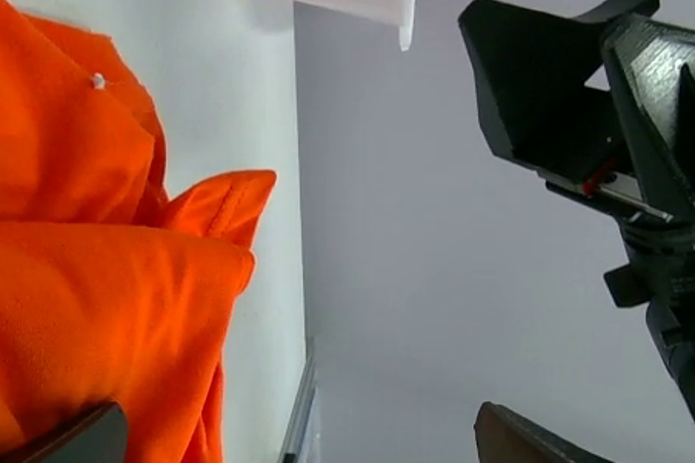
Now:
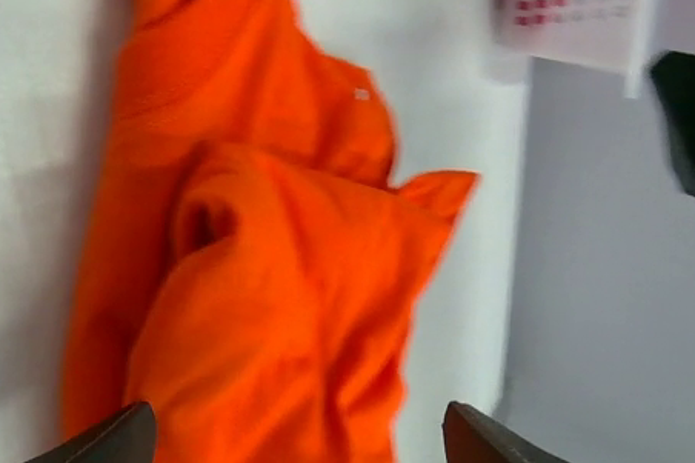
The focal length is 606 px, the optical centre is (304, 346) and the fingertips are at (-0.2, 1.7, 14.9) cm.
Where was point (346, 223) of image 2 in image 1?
[90, 312]
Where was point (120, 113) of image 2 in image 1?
out of view
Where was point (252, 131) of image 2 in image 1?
out of view
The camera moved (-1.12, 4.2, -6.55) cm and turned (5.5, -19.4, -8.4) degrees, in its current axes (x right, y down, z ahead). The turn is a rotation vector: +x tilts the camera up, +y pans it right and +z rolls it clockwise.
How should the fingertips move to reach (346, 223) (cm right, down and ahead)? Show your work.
In image 1: (90, 312)
Lens distortion: small
Without the rotation = (90, 312) rotated by (-5.5, 19.4, 8.4) degrees = (306, 356)
Shift in y = 356 - 223 = 133 px
Pixels from centre = 356 - 346 = 10 px
Depth = (focal length * move down - pixels from centre * move ahead) / shift = (606 * 4.2 - 10 * (-6.55)) / 133 = (2545.2 - (-65.5)) / 133 = 2610.7 / 133 = 19.6 cm
Right of the camera = (x - centre x) * depth / focal length = (346 - 304) * 19.6 / 606 = 1.4 cm
Down from the camera = (y - centre y) * depth / focal length = (223 - 346) * 19.6 / 606 = -4.0 cm
From the fingertips = (right, down, depth) - fingertips = (1.4, -4.0, 19.6) - (-0.2, 1.7, 14.9) = (1.6, -5.7, 4.7) cm
If I closed now, would that point be between the fingertips? no
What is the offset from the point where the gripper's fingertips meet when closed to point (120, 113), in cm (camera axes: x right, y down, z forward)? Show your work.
In image 1: out of view, so can't triangulate
Depth by eye: about 15.5 cm
Right of the camera = (x - centre x) * depth / focal length = (120 - 304) * 15.5 / 606 = -4.7 cm
Down from the camera = (y - centre y) * depth / focal length = (113 - 346) * 15.5 / 606 = -6.0 cm
From the fingertips = (right, down, depth) - fingertips = (-4.7, -6.0, 15.5) - (-0.2, 1.7, 14.9) = (-4.5, -7.7, 0.6) cm
If I closed now, would that point be between the fingertips? no
